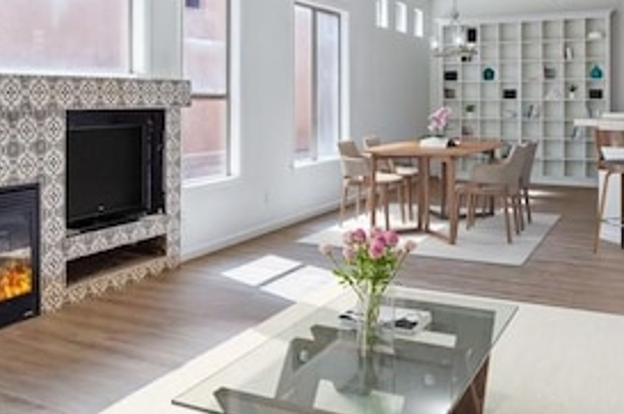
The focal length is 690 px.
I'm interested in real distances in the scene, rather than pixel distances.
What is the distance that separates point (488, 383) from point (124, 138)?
2956mm

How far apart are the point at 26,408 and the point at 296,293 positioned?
209cm

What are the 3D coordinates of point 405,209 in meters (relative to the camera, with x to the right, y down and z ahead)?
(1.00, -0.01, 7.81)

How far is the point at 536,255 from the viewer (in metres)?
6.10

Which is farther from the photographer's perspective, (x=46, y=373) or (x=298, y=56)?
(x=298, y=56)

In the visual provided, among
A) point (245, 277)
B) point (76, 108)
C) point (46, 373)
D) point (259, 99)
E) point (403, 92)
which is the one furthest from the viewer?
point (403, 92)

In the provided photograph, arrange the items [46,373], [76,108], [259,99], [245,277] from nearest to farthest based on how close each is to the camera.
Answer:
[46,373] < [76,108] < [245,277] < [259,99]

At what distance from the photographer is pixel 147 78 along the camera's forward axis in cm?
493

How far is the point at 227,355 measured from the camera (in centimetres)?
369

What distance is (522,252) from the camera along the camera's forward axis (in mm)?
6139

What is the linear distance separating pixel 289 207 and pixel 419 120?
466cm

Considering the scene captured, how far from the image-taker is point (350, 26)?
845 cm

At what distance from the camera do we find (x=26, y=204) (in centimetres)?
410

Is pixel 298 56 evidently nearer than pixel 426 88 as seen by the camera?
Yes

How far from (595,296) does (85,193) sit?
3464 millimetres

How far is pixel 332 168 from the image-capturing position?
27.0 ft

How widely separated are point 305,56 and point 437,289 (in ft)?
12.1

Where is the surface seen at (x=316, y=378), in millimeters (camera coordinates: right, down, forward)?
(4, 578, 2547)

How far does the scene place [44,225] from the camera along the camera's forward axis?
4231 millimetres

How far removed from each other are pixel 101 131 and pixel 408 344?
2.85 meters

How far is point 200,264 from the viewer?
5569 mm

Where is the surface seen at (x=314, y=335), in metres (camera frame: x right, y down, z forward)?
(0.00, 0.50, 2.93)

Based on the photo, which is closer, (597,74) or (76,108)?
(76,108)
